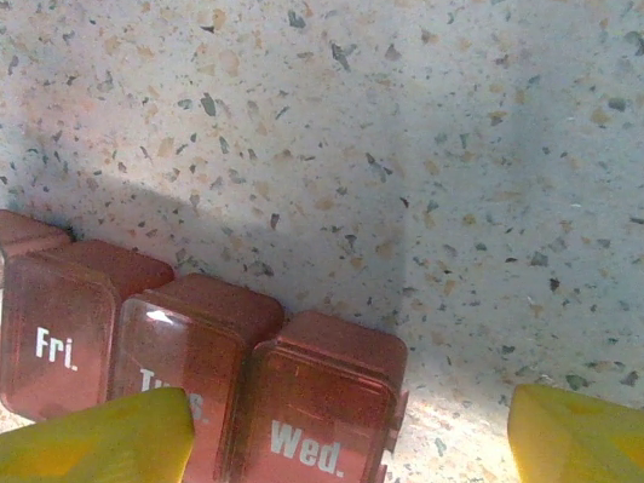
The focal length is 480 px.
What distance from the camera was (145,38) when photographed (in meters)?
0.107

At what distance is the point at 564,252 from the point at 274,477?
0.232 feet

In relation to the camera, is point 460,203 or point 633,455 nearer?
point 633,455

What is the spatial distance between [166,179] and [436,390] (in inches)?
3.07

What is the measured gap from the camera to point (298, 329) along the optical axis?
92 millimetres

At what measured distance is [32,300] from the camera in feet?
0.334

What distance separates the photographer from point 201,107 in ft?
0.349

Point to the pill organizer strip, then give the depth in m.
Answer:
[194, 356], 0.091 m

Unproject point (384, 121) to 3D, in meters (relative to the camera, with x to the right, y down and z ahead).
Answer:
(0.013, -0.024, 0.095)

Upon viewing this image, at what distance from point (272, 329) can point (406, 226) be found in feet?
0.113

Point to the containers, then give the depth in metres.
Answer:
(194, 385), 0.092 metres

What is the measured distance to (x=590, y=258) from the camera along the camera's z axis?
0.089m

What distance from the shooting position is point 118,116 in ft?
0.371

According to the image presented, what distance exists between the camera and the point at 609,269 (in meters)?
0.088

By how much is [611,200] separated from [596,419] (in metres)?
0.040

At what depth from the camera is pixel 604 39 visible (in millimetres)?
81

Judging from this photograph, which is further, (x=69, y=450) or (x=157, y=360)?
(x=157, y=360)

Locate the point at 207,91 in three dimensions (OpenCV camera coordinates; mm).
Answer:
(-25, -33, 105)
